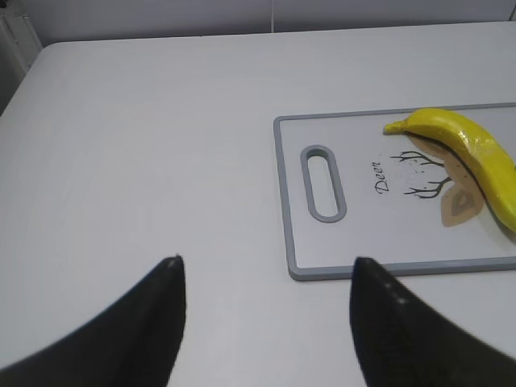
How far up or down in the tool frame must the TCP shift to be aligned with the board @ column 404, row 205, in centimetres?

Move the gripper 9.7 cm down.

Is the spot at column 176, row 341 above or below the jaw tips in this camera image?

In the camera image, the spot at column 176, row 341 is below the jaw tips.

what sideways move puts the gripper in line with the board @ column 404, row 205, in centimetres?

About 14.8 cm right, I think.

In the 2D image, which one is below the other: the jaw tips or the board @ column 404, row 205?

The jaw tips appear below the board @ column 404, row 205 in the 2D image.

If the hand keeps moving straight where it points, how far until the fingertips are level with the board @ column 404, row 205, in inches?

Roughly 11.2 in.

